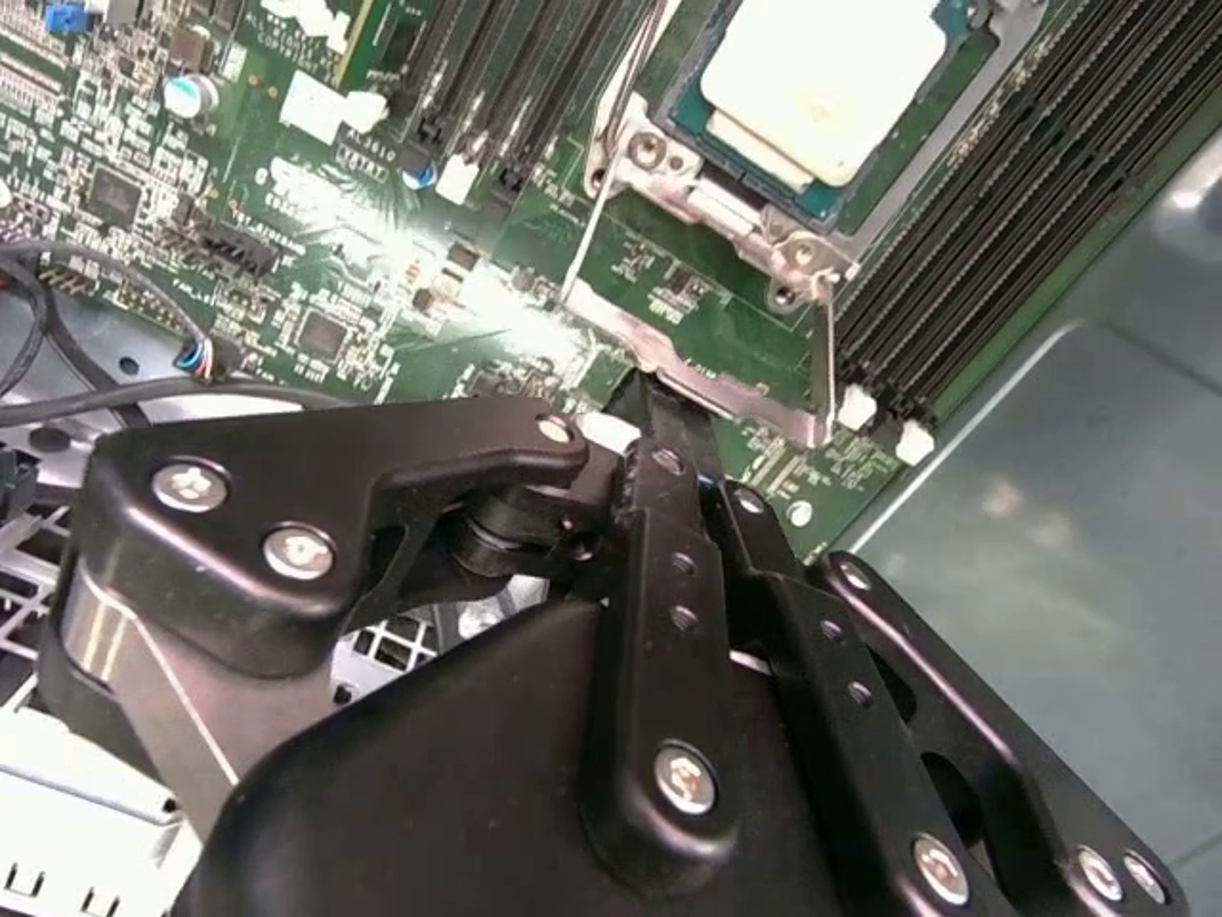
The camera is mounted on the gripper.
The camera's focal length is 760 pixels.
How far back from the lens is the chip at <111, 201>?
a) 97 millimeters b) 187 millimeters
b)

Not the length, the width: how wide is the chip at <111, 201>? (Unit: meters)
0.012 meters

